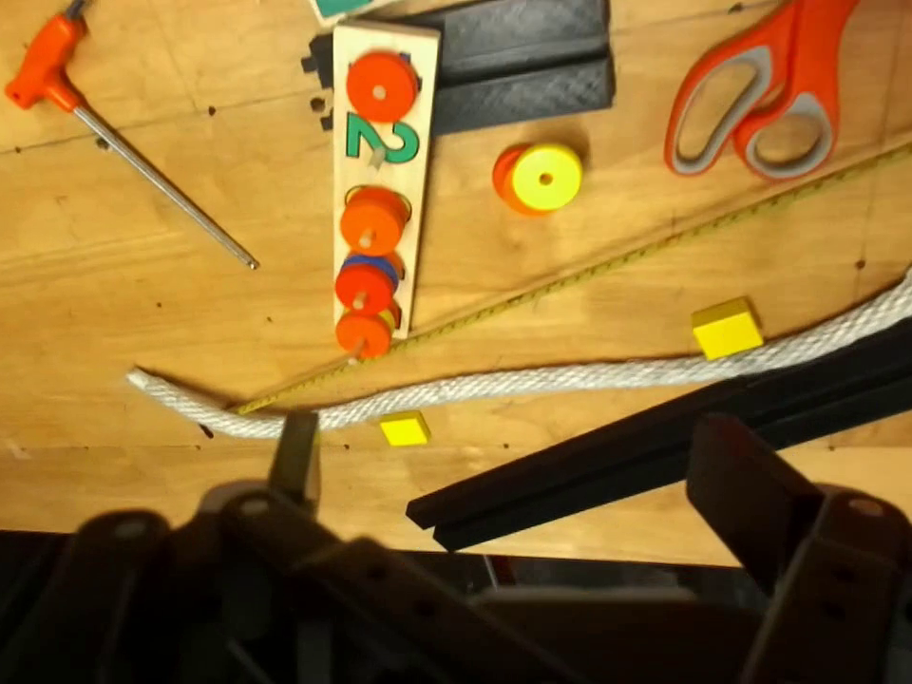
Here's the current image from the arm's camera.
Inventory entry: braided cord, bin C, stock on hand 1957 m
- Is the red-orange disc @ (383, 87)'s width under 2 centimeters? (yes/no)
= No.
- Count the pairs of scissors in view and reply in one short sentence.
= There is one pair of scissors.
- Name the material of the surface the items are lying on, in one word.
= Wood
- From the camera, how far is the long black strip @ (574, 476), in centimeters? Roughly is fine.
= 54
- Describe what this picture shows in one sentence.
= A robot gripper is above a wooden surface holding a white rope, a yellow measuring tape, scissors, a hex key, black strips and colourful toy pieces.
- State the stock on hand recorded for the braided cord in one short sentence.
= The recorded stock on hand is 1957 m.
